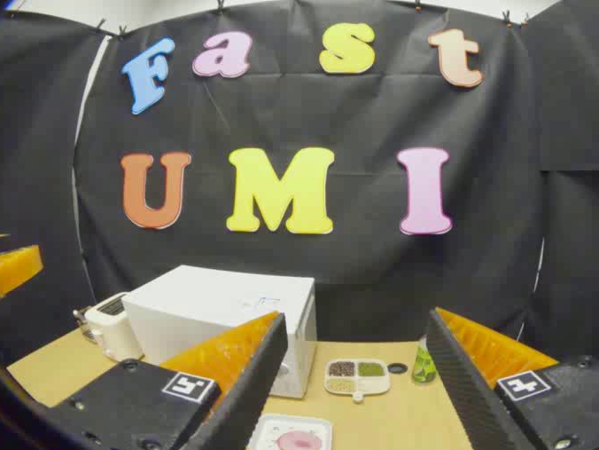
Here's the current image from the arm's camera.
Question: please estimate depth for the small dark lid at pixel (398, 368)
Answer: 59.7 centimetres

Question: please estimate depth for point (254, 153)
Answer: 85.5 centimetres

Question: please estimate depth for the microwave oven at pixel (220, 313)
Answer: 50.5 centimetres

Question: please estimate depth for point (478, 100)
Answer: 66.7 centimetres

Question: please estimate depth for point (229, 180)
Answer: 88.4 centimetres

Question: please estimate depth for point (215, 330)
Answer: 47.5 centimetres

